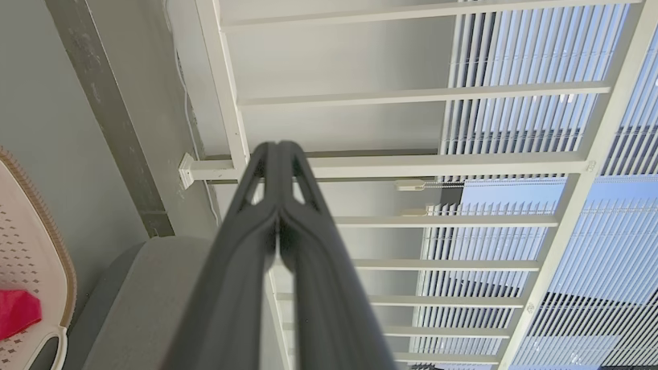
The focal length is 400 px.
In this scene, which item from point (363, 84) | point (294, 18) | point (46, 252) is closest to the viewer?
point (46, 252)

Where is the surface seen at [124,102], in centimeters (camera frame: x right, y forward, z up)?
(-40.1, 71.4, 15.9)

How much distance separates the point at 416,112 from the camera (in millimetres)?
1166

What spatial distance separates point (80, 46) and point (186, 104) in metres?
0.357

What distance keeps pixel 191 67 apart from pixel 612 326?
1743 mm

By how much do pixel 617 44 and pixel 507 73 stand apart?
0.212 metres

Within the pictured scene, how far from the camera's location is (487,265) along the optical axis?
127.2 cm

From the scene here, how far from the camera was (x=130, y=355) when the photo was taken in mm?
578

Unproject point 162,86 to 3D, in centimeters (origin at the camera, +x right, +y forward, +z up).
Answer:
(-40.0, 88.6, 23.6)

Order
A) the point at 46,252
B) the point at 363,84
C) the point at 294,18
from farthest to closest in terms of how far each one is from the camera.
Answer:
the point at 363,84 → the point at 294,18 → the point at 46,252

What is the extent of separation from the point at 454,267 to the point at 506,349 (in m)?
0.398

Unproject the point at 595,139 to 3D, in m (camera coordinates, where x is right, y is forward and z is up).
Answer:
(0.594, 0.970, 0.106)

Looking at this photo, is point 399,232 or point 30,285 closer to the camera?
point 30,285

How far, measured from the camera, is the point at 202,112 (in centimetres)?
112.7

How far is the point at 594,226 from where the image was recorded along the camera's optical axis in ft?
4.307

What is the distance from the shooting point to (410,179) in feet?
3.756

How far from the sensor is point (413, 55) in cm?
106.9

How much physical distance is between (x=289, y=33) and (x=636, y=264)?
1.320m

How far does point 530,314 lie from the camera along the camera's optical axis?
1.325 meters

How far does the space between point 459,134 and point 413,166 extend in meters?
0.150

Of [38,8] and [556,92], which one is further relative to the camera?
[556,92]

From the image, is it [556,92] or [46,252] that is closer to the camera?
[46,252]

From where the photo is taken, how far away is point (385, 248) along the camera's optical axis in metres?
1.335
